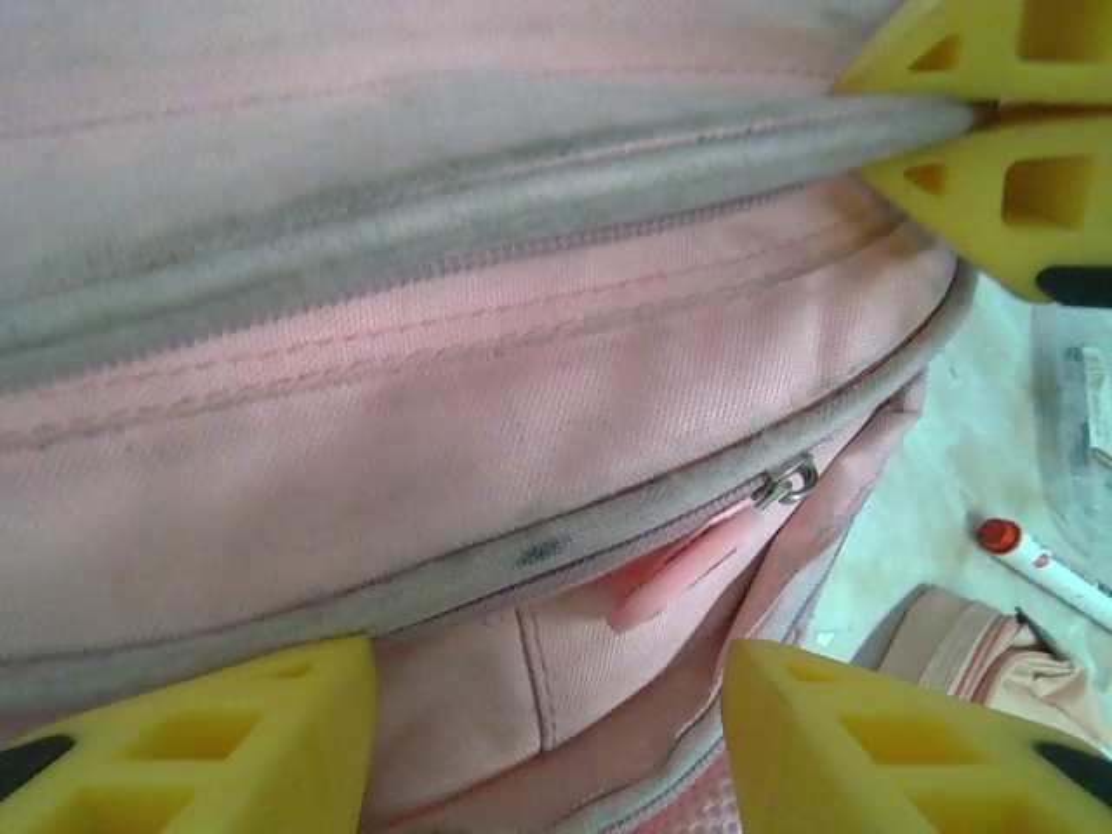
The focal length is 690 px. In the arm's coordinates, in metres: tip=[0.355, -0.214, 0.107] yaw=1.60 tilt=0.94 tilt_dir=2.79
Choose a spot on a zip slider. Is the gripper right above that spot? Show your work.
Zip slider: pixel (793, 478)
Spot straight below the gripper: (516, 675)
Gap right in the picture ≈ 0.042 m
Gap up in the picture ≈ 0.032 m
Picture right, in the arm's axes = (cos(yaw), sin(yaw)) = (cos(1.60), sin(1.60)) = (-0.029, 1.000)
Picture up, in the arm's axes = (-sin(yaw), cos(yaw)) = (-1.000, -0.029)
Move = gap right × picture right + gap up × picture up = 0.042 × (-0.029, 1.000) + 0.032 × (-1.000, -0.029) = (-0.033, 0.041) m
New position = tip + move = (0.355, -0.214) + (-0.033, 0.041) = (0.322, -0.173) m
Length of the move = √((-0.033)² + 0.041²) = 0.053 m
Lined up (within 0.02 m)? 0.053 ≥ 0.02, so no
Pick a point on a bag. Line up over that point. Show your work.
Bag: pixel (492, 337)
Spot straight below the gripper: (516, 675)
Gap right in the picture ≈ -0.015 m
Gap up in the picture ≈ 0.044 m
Picture right, in the arm's axes = (cos(yaw), sin(yaw)) = (cos(1.60), sin(1.60)) = (-0.029, 1.000)
Picture up, in the arm's axes = (-sin(yaw), cos(yaw)) = (-1.000, -0.029)
Move = gap right × picture right + gap up × picture up = -0.015 × (-0.029, 1.000) + 0.044 × (-1.000, -0.029) = (-0.044, -0.016) m
New position = tip + move = (0.355, -0.214) + (-0.044, -0.016) = (0.311, -0.230) m
Length of the move = √((-0.044)² + (-0.016)²) = 0.047 m
Lined up already (within 0.02 m)? 0.047 ≥ 0.02, so no
